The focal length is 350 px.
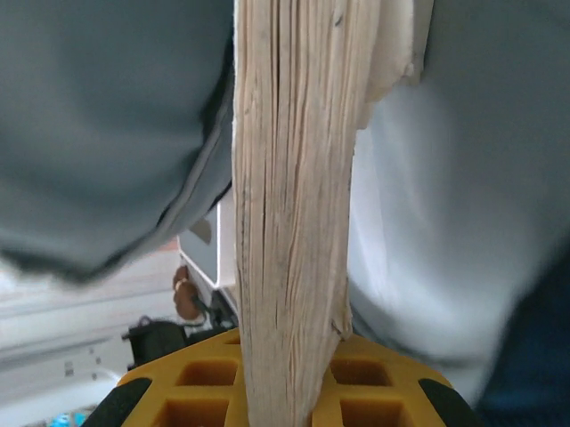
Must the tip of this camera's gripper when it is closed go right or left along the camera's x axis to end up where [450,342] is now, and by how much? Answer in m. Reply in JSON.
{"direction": "right", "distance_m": 0.105}

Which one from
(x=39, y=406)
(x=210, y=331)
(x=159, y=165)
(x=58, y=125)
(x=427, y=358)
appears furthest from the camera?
(x=210, y=331)

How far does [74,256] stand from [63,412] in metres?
0.350

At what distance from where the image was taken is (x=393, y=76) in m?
0.069

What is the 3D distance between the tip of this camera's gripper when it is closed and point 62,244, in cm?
10.5

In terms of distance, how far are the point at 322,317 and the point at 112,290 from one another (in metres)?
0.785

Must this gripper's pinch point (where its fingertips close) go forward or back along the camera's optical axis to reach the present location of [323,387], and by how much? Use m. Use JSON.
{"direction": "back", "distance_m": 0.033}

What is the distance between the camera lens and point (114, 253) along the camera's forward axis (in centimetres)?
16.6

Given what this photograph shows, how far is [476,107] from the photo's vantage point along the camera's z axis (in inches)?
6.32

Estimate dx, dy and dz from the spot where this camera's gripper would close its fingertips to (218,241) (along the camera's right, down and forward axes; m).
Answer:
(-0.075, 0.001, 0.310)

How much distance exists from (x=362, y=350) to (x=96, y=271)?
0.450 feet

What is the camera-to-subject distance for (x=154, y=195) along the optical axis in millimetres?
172

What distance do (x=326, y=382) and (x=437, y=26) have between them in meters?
0.175

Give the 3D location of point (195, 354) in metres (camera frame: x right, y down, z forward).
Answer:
(-0.018, 0.030, 0.072)

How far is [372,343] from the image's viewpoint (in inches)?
3.09

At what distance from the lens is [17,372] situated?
0.377 metres

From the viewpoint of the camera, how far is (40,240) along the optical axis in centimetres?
13.6

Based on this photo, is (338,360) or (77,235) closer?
(338,360)

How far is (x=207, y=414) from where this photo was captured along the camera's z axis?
61mm

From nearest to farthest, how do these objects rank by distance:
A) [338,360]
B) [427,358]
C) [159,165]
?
[338,360]
[159,165]
[427,358]

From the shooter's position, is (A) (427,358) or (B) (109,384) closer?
(A) (427,358)

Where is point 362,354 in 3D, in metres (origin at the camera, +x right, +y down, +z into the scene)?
(0.016, 0.029, 0.072)

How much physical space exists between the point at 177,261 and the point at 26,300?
285 mm

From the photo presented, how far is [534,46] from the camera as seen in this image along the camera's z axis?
13.6 cm

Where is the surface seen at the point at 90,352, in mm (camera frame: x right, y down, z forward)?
(-232, 171, 419)

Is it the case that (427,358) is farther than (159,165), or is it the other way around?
(427,358)
